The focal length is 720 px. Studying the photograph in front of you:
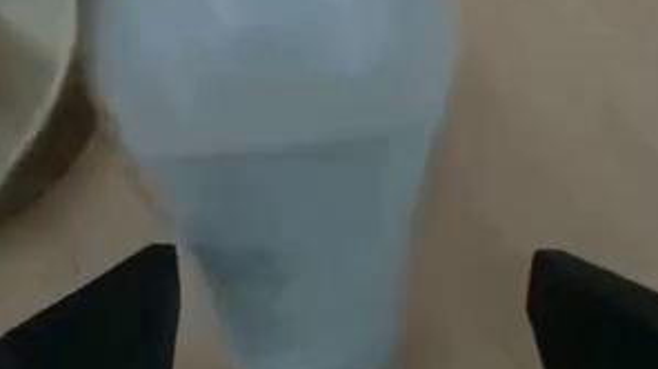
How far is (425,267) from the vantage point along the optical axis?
0.447 ft

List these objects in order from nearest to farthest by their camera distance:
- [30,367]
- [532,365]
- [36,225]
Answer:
[30,367] < [532,365] < [36,225]

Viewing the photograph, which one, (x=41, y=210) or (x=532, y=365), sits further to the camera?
(x=41, y=210)

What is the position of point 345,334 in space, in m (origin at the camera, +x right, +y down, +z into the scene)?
(0.003, 0.026, 0.128)

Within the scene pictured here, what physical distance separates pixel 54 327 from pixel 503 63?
99mm

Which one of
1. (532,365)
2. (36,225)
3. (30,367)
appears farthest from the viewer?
(36,225)

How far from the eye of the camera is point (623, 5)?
5.55 inches

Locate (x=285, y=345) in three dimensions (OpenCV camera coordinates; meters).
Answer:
(-0.008, 0.028, 0.127)

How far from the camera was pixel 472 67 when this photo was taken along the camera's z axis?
14.3 cm

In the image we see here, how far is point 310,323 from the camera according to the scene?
126 mm

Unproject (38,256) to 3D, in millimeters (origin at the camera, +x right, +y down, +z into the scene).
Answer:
(-62, 15, 151)

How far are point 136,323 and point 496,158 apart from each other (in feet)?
0.262

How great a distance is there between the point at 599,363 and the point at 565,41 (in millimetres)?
72

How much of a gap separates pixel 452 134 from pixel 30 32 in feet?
0.293

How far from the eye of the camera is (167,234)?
0.478 ft

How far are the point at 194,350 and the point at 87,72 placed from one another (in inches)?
2.44

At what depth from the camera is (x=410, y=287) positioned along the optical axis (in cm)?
13.7

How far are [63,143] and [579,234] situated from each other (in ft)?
0.340

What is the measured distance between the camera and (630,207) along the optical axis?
0.133 m

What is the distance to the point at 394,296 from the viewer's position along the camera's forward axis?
5.26 inches

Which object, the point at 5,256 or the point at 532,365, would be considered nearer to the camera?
the point at 532,365

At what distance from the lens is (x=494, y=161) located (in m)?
0.138
